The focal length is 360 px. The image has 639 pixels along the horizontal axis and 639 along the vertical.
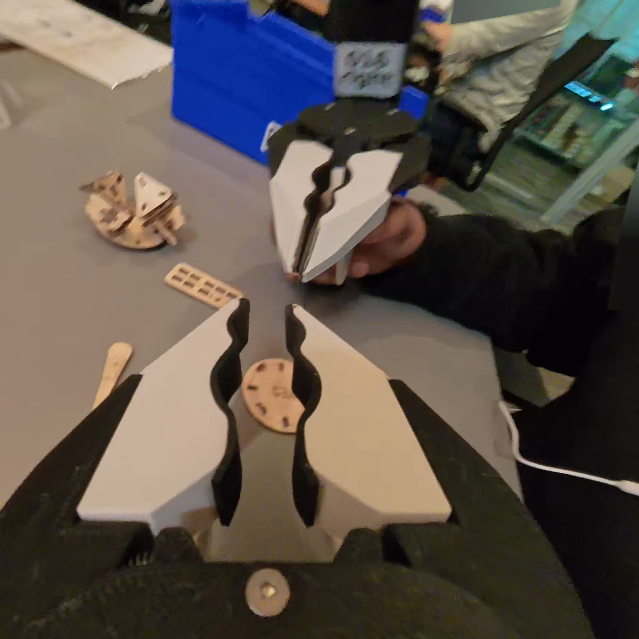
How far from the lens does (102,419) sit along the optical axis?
75 millimetres

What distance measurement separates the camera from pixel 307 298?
30.5cm

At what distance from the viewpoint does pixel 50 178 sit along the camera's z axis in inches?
10.46

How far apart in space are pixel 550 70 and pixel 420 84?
0.653 meters

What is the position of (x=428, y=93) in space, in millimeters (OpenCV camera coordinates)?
(395, -855, 1533)

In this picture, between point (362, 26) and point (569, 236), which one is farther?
point (569, 236)

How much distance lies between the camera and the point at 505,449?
0.283 metres

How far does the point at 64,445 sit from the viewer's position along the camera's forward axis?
6.8cm

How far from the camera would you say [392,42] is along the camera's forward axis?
0.728ft

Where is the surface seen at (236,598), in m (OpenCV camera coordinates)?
(-0.012, 0.038, 0.046)

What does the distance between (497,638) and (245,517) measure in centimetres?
14.5

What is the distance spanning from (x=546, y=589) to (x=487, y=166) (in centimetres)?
207.4

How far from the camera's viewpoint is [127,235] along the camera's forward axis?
254mm

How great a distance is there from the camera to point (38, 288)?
0.198 m

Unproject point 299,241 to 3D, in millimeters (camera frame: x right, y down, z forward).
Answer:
(-10, -33, 160)

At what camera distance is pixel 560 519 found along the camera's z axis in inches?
9.09

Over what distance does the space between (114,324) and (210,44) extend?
31.6 cm

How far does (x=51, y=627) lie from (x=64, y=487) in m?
0.026

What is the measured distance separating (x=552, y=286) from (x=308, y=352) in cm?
33.7
